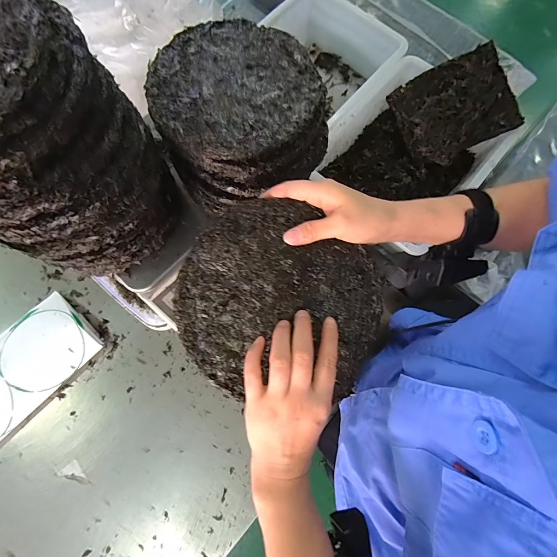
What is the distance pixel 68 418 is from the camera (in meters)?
0.63

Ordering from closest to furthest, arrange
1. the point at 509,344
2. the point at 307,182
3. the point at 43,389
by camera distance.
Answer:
1. the point at 509,344
2. the point at 307,182
3. the point at 43,389

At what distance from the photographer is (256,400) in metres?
0.27

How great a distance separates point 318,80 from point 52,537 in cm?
89.5

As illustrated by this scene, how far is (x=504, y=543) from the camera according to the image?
0.17 meters

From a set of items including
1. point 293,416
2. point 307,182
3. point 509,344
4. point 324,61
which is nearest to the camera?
point 509,344

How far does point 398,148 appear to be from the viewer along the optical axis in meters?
0.66

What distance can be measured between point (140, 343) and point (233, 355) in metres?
0.46

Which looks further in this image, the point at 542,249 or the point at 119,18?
the point at 119,18

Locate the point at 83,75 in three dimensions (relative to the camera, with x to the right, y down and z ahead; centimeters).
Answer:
(-16.6, -17.4, 26.0)

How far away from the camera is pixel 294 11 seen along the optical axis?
2.408ft

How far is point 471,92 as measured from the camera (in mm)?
588

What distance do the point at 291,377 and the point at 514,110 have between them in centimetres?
68.6

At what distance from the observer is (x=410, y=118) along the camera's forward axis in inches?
24.98

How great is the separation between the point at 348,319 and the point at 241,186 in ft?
0.73

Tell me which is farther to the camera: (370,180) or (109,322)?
(109,322)

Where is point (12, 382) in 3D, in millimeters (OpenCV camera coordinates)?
(-544, 212, 621)

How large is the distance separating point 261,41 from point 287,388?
16.16 inches

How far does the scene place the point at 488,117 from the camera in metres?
0.59

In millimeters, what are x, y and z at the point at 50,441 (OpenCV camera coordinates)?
(-463, 330, 617)

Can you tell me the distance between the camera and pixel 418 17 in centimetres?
71.3

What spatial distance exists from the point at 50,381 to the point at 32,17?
24.98 inches

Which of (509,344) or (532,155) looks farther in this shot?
(532,155)
